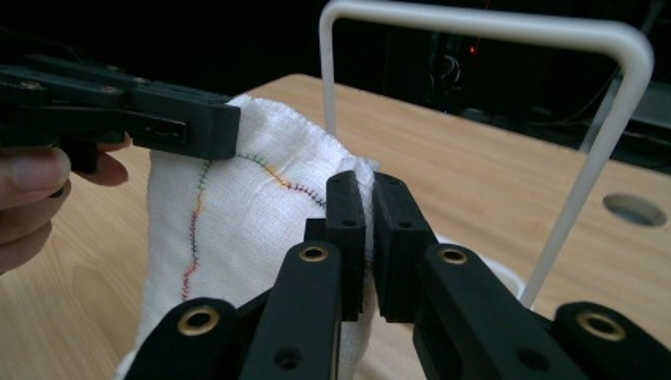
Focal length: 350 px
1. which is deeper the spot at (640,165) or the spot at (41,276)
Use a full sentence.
Between the spot at (41,276) and the spot at (640,165), the one that lies farther from the camera is the spot at (640,165).
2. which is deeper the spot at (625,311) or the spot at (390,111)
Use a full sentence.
Between the spot at (390,111) and the spot at (625,311), the one that lies farther from the camera is the spot at (390,111).
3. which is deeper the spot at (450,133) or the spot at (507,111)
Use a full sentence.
Between the spot at (507,111) and the spot at (450,133), the one that lies farther from the camera is the spot at (507,111).
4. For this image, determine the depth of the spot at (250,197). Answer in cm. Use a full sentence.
The distance between the lens and the spot at (250,197) is 13.8 centimetres.
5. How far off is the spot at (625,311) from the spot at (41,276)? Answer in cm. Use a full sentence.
A straight line from the spot at (41,276) to the spot at (625,311) would be 45.6 centimetres long.
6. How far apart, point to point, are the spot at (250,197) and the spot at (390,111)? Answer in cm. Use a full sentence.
Taking depth into account, the spot at (250,197) and the spot at (390,111) are 41.8 centimetres apart.
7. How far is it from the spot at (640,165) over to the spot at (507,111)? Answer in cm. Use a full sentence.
The distance of the spot at (640,165) from the spot at (507,111) is about 60.3 centimetres.
